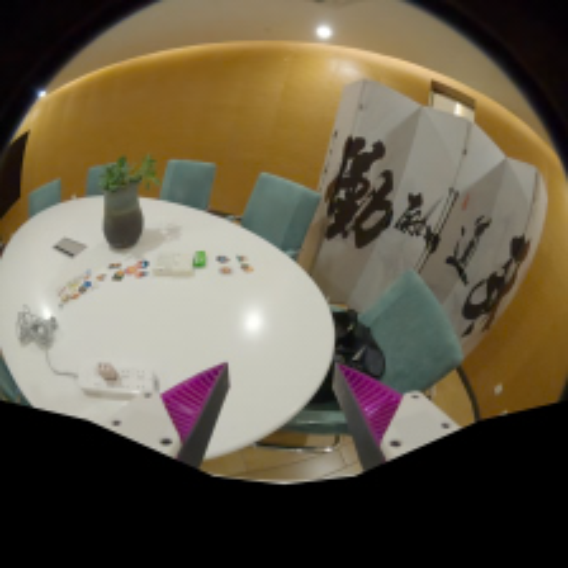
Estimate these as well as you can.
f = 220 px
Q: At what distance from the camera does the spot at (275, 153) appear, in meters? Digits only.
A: 2.279
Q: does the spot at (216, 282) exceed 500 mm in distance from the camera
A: Yes.
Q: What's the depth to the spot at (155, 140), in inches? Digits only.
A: 82.1
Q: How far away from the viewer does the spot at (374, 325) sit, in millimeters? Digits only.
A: 892
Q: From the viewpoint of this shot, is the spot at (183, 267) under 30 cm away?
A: No.
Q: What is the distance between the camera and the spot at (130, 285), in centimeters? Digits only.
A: 63.2
